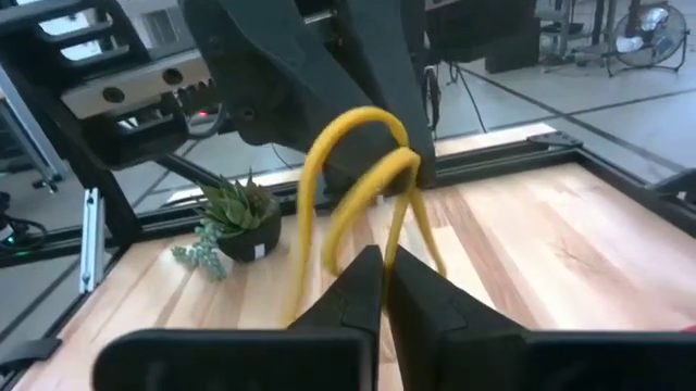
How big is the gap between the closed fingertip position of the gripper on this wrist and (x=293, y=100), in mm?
59

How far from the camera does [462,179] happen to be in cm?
55.5

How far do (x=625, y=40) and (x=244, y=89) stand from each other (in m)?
4.616

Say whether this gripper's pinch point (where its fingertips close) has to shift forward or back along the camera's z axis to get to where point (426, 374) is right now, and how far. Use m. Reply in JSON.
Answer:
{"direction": "back", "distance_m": 0.041}

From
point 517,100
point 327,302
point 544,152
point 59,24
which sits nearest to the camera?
point 327,302

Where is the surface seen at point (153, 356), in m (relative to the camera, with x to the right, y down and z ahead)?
(-0.020, 0.016, 0.036)

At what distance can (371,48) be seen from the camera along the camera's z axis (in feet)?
0.302

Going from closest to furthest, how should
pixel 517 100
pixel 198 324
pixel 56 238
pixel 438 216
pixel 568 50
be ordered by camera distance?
pixel 198 324
pixel 438 216
pixel 56 238
pixel 517 100
pixel 568 50

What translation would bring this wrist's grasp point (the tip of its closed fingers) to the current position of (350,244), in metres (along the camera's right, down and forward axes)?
(-0.009, 0.044, 0.358)

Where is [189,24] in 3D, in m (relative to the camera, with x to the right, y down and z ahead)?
(-0.045, -0.049, 0.099)

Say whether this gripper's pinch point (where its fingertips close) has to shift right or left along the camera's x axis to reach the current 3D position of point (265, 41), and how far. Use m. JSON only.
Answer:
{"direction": "left", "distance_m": 0.033}

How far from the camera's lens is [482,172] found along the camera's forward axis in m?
0.552

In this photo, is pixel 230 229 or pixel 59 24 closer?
pixel 59 24

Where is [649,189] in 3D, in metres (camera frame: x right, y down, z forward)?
(0.358, -0.010, 0.418)

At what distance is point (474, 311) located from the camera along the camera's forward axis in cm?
6.6

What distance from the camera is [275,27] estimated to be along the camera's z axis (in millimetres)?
95

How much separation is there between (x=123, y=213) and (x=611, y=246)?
26.15 inches

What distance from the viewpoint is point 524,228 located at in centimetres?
43.1

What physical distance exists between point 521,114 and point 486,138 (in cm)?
261.1

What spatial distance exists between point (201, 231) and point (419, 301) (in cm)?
42.6

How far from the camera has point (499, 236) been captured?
1.402 ft

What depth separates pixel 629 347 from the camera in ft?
0.117

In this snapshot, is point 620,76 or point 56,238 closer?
point 56,238

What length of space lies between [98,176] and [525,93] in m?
3.658

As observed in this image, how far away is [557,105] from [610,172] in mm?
2968

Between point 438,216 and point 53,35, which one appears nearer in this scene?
point 53,35

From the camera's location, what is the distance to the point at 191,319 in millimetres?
398
